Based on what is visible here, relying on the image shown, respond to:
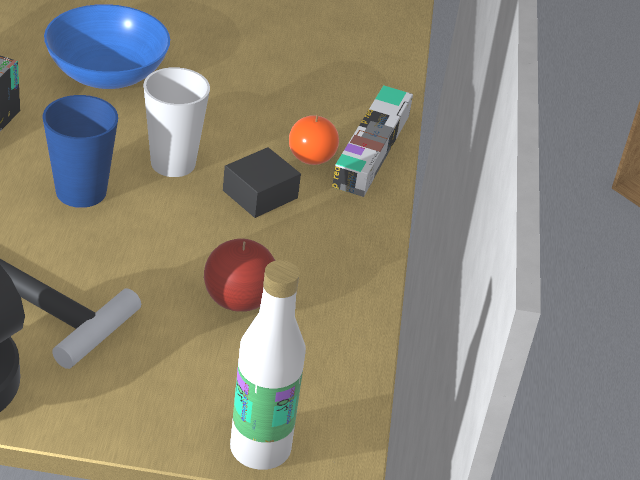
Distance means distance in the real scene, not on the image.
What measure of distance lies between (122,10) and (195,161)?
28.9 cm

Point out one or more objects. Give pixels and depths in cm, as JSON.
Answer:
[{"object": "bowl", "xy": [107, 44], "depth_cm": 178.8}, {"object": "hammer", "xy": [75, 315], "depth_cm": 138.6}]

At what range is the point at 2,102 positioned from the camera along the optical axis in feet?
5.315

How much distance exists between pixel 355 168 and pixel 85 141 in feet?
1.072

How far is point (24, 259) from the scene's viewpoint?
1474 millimetres

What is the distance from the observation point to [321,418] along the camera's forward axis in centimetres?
134.7

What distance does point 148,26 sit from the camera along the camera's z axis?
1777 mm

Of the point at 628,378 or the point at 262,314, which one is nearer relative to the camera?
the point at 262,314

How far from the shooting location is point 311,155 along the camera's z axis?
1.626 m

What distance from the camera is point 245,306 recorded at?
1.418 meters

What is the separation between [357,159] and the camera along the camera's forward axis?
5.300ft

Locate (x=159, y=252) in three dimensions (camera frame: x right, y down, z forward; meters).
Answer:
(-0.180, 0.014, 1.507)

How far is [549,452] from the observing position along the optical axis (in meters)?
2.569

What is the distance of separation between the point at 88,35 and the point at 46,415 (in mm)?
647

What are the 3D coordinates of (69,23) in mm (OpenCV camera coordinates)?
(-329, -284, 1763)

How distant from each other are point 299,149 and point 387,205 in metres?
0.127

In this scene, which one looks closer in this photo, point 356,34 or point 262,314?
point 262,314

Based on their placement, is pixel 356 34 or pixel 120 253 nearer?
pixel 120 253
